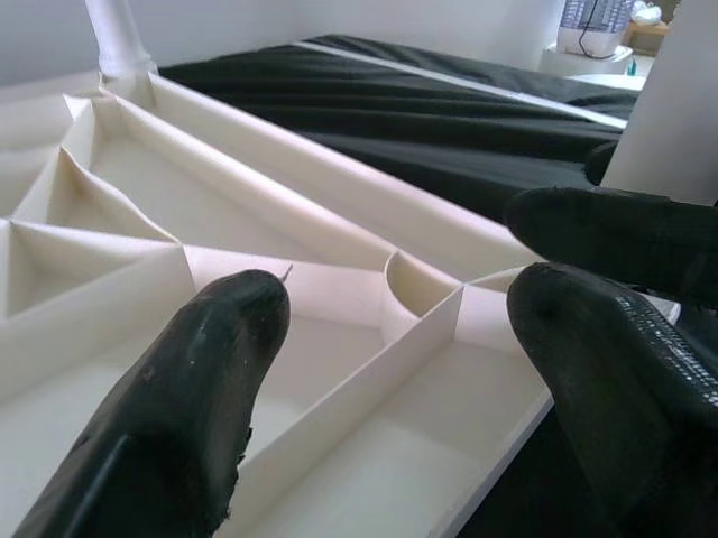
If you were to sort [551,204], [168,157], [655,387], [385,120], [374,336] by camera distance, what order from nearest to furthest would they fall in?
[655,387], [551,204], [374,336], [168,157], [385,120]

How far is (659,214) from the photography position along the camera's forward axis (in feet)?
0.379

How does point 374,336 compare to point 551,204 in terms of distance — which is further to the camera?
point 374,336

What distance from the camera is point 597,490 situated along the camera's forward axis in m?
0.072

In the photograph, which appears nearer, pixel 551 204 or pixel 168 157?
pixel 551 204

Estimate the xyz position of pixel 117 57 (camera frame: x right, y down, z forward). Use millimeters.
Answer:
(-245, -210, 452)

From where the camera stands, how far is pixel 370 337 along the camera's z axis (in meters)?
0.204

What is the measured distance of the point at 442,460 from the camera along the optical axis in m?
0.155

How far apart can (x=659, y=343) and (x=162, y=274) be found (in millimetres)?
205

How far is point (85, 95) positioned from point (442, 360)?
1.399 feet

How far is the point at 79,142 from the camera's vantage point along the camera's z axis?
35.2cm

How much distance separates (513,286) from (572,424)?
0.032 metres

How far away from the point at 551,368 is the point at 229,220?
24.0cm

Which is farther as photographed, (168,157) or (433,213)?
(168,157)

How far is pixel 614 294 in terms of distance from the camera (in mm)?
73

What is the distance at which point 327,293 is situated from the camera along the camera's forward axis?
21.1cm

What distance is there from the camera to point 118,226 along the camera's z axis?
0.904 ft

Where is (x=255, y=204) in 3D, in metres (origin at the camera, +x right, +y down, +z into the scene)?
(-0.071, -0.043, 0.300)

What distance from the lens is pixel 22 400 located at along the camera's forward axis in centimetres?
18.3

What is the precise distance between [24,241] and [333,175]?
0.179 meters

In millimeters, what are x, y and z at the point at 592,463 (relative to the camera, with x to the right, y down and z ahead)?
(36, 31, 73)

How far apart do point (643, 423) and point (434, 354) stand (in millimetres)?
132

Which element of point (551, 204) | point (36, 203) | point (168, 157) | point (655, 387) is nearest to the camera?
point (655, 387)
